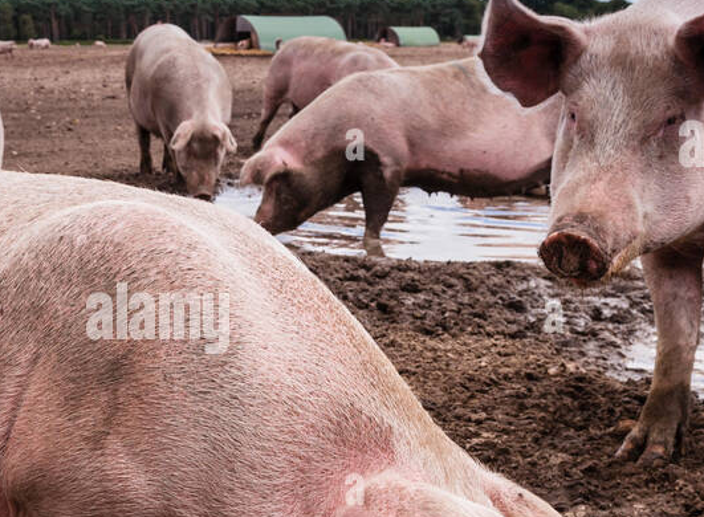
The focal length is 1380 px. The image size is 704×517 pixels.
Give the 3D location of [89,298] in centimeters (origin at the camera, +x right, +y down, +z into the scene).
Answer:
(-62, 9, 320)

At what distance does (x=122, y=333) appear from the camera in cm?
314

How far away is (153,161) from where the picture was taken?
54.0ft

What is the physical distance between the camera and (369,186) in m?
11.6

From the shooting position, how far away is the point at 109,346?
3137mm

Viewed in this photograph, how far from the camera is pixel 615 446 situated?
6.04 m

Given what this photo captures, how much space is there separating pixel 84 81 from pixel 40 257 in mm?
26500

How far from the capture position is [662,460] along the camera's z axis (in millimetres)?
5767

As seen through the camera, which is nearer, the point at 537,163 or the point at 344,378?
the point at 344,378

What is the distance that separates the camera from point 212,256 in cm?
325

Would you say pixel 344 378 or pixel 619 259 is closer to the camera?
pixel 344 378

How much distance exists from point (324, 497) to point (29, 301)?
0.86m

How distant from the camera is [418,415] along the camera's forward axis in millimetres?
3247

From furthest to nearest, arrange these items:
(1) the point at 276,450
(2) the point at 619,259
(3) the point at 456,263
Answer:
(3) the point at 456,263 > (2) the point at 619,259 > (1) the point at 276,450

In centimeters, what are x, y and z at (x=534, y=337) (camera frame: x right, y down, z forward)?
(104, 46, 811)

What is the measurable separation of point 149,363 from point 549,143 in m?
9.40

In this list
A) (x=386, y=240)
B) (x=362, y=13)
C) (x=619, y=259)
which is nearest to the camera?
(x=619, y=259)

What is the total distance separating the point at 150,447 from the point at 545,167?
31.4 ft

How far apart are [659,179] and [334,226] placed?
27.6ft

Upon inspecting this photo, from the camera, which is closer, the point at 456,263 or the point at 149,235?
the point at 149,235

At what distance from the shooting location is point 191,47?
1570 cm

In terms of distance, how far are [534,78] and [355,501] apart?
8.67 ft

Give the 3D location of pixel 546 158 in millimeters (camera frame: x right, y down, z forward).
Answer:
(1633, -836, 12204)
